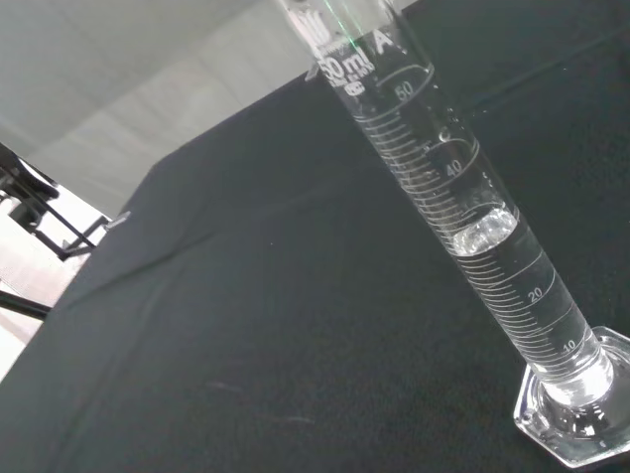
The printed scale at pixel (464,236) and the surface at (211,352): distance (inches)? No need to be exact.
around 12 inches
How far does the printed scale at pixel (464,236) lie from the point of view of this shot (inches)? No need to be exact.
around 8 inches
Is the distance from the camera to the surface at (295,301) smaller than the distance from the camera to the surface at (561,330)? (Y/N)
N
